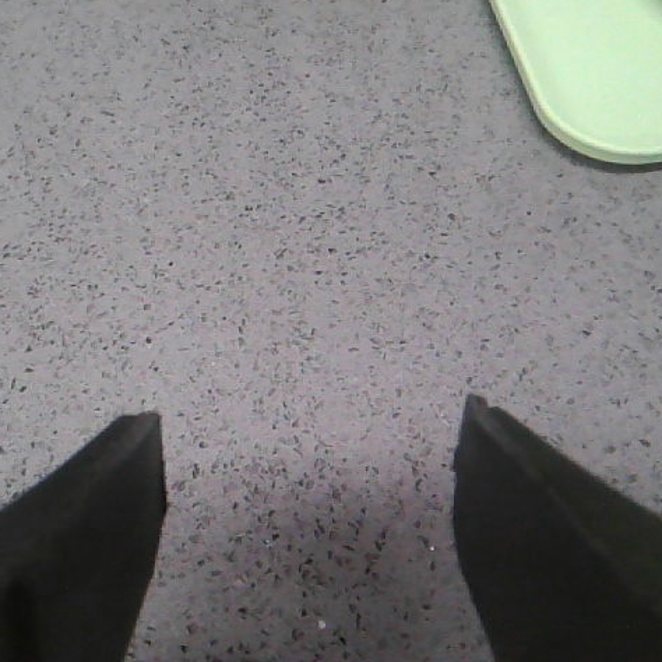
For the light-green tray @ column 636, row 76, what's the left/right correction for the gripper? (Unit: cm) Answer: 14.7 centimeters to the right
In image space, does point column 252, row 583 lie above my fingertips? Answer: no
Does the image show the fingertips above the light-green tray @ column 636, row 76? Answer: no
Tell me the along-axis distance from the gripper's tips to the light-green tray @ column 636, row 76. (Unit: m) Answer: 0.216 meters
